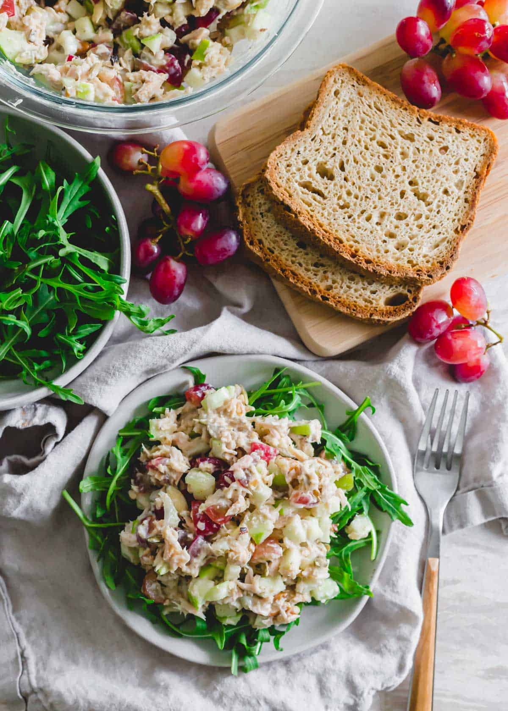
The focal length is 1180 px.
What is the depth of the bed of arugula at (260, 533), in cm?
65.6
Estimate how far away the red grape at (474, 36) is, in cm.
67.7
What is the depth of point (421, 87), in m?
0.69
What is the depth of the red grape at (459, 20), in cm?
68.3
